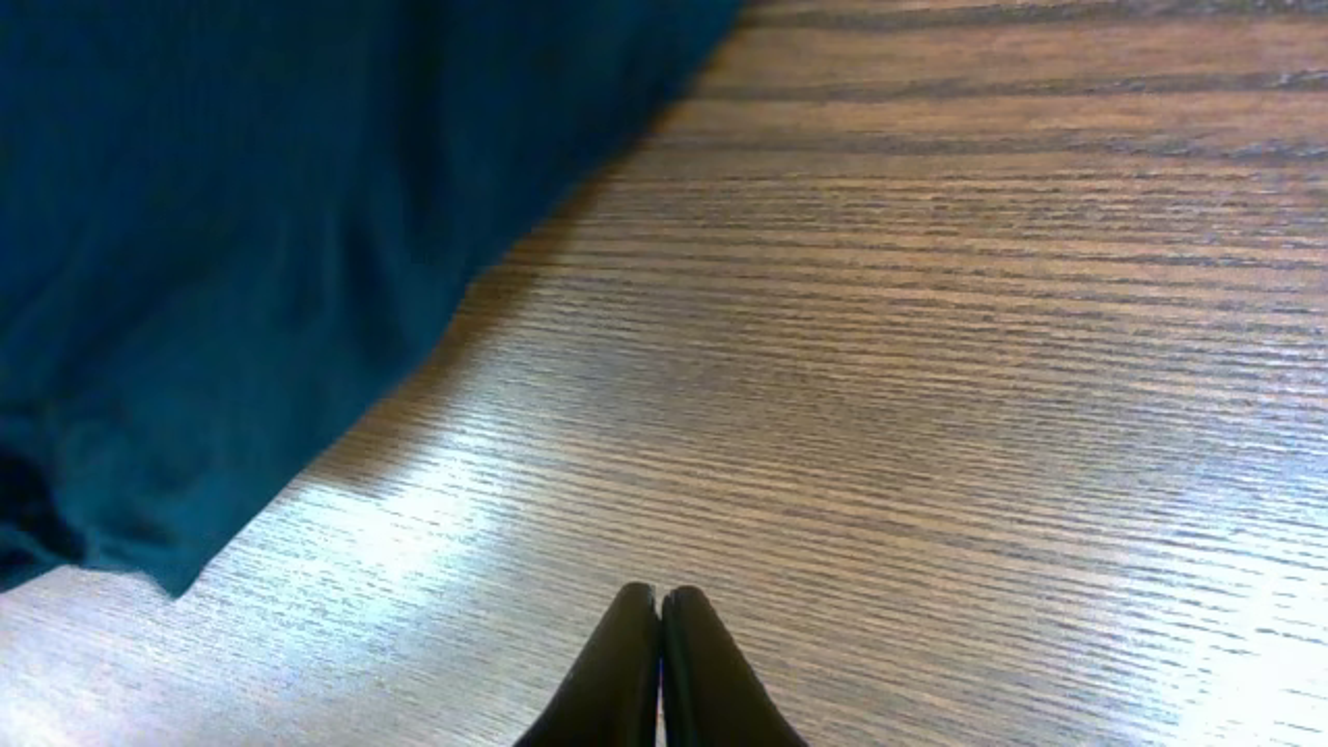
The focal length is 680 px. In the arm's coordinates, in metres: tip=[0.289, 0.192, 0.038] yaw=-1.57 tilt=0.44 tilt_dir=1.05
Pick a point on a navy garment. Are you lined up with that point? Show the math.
Navy garment: at (283, 158)
Going straight down, the gripper lands at: (749, 491)
Gap right in the picture ≈ -0.106 m
Gap up in the picture ≈ 0.068 m
Picture right, in the arm's axes = (cos(yaw), sin(yaw)) = (cos(-1.57), sin(-1.57)) = (0.001, -1.000)
Picture up, in the arm's axes = (-sin(yaw), cos(yaw)) = (1.000, 0.001)
Move = gap right * picture right + gap up * picture up = -0.106 * (0.001, -1.000) + 0.068 * (1.000, 0.001) = (0.068, 0.106) m
New position = tip + move = (0.289, 0.192) + (0.068, 0.106) = (0.357, 0.298) m
Distance to move = sqrt(0.068^2 + 0.106^2) = 0.126 m
Lined up (within 0.02 m)? 0.126 >= 0.02, so no
